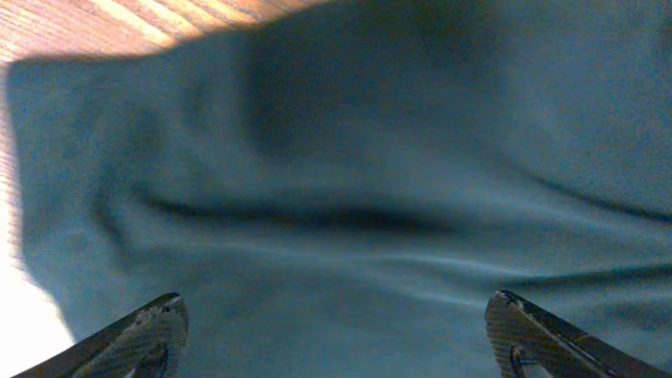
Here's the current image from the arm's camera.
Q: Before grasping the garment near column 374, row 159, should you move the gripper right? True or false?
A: true
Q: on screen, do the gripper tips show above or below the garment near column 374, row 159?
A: below
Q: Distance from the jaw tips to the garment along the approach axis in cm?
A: about 14.2 cm
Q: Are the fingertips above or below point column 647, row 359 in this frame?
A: above
